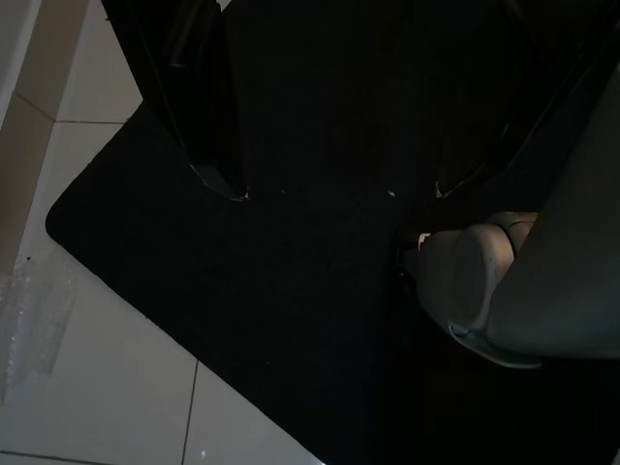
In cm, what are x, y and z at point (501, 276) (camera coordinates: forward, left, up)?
(25.2, -12.6, -2.4)

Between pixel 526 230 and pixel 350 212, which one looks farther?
pixel 350 212

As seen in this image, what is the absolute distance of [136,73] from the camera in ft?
0.224

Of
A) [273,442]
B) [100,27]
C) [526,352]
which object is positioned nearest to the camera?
[526,352]

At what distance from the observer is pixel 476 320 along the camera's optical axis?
272 millimetres

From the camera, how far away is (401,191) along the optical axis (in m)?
0.639

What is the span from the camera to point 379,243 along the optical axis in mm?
622

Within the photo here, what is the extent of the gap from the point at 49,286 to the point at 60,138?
0.289m

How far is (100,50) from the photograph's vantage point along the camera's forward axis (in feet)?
2.537

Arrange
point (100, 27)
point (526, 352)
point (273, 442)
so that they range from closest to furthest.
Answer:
1. point (526, 352)
2. point (273, 442)
3. point (100, 27)

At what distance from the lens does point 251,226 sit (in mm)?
649

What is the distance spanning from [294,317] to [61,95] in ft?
2.101

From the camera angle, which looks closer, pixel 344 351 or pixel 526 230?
pixel 526 230

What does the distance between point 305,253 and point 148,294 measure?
0.892ft

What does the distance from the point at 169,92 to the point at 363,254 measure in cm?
56.4

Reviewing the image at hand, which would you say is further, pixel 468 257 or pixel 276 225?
pixel 276 225

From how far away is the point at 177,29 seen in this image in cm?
6.5

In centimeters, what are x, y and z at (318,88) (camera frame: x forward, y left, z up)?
(69.6, -1.2, 27.8)

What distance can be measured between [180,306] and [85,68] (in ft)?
1.762

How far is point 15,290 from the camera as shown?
64.0 cm

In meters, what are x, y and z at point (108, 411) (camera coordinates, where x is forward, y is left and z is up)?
(0.602, 0.324, -0.271)

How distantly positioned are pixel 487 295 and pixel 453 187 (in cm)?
18.4

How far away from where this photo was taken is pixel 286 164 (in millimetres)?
669
